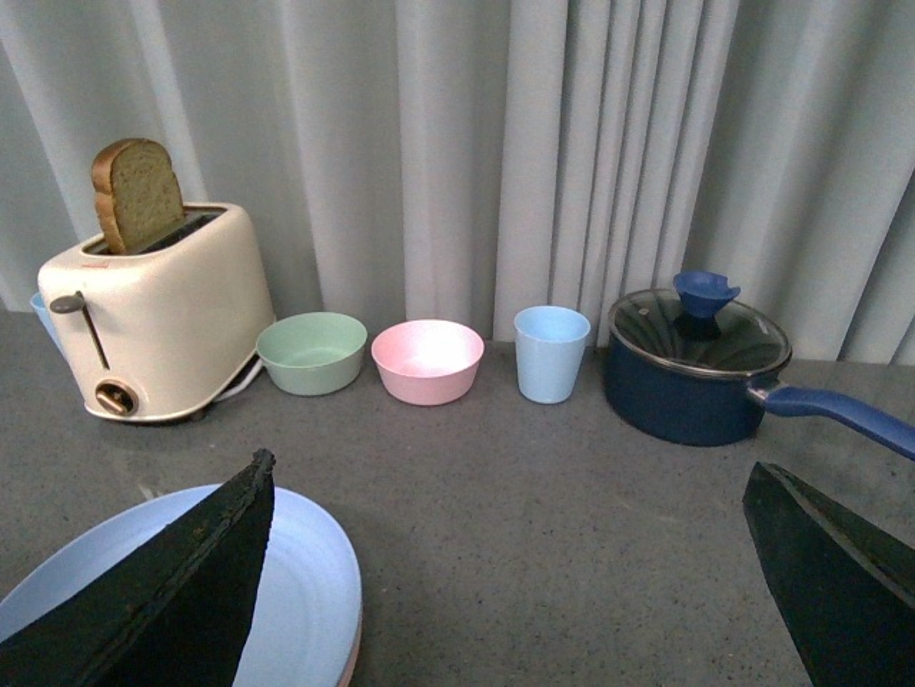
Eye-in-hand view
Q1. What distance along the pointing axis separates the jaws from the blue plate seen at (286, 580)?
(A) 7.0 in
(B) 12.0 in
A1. A

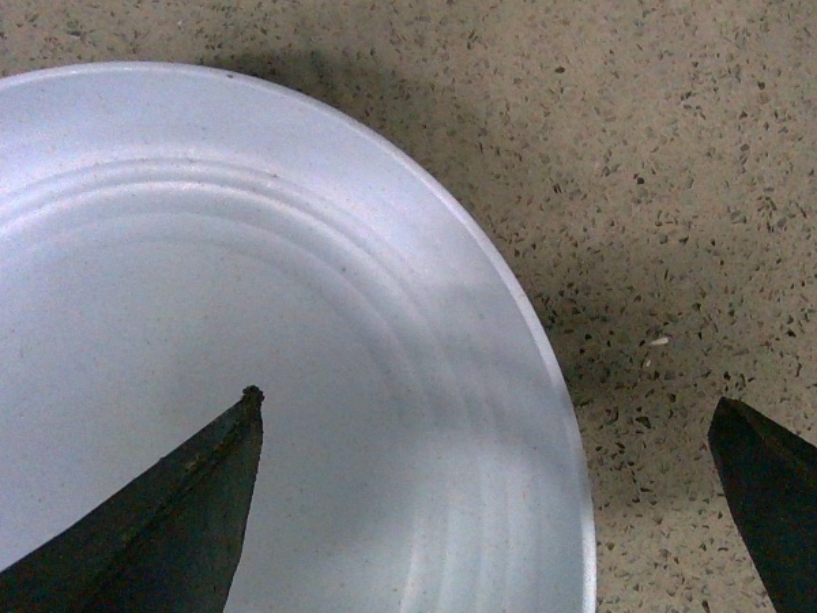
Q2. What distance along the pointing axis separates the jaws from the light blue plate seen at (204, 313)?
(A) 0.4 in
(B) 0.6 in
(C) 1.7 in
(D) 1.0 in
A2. C

